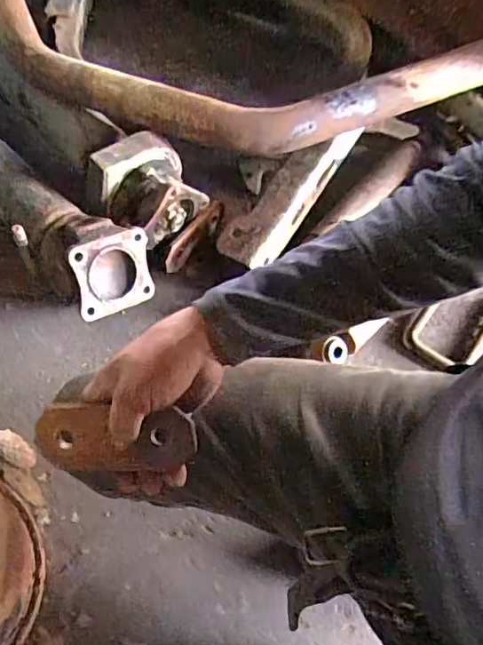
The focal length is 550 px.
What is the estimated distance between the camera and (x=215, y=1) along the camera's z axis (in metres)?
1.157

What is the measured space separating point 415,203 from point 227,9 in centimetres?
93.8

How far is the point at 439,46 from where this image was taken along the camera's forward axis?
1007 millimetres

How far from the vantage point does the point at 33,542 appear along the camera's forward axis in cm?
64.6

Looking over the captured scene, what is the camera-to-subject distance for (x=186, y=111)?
80.2 cm

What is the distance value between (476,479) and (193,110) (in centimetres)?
64.4

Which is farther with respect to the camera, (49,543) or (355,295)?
(49,543)

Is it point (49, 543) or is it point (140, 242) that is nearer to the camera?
point (49, 543)

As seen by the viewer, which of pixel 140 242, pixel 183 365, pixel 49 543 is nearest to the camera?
pixel 183 365

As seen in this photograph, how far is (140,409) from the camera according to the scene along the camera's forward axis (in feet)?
1.348

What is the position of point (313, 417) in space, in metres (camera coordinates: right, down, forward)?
(0.059, 0.085, 0.488)

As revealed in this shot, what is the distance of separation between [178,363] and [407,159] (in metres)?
0.768

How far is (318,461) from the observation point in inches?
18.30

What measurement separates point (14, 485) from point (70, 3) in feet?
2.876

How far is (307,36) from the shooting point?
1159 millimetres

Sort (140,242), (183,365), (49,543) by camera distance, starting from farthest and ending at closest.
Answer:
1. (140,242)
2. (49,543)
3. (183,365)

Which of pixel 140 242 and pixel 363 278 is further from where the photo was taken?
pixel 140 242

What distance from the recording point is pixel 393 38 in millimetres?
1004

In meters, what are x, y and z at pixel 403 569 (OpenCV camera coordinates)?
(0.110, 0.173, 0.389)

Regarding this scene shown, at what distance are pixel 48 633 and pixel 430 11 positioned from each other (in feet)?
3.474

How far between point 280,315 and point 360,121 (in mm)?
545

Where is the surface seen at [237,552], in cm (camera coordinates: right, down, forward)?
(-0.8, 29.5, 68.6)

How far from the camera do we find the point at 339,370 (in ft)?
1.732
